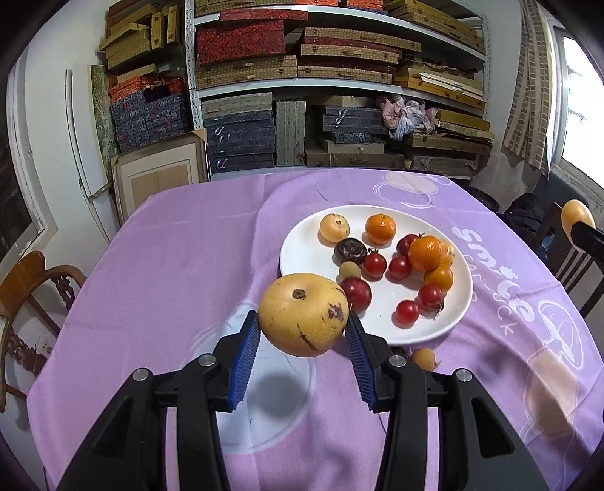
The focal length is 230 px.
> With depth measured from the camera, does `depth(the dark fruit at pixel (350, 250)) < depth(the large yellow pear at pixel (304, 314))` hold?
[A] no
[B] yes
A
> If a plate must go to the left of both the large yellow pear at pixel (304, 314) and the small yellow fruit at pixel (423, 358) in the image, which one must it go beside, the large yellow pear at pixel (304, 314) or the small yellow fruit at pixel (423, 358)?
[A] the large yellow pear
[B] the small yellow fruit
A
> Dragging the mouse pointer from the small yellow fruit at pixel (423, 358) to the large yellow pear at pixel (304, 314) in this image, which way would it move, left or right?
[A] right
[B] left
B
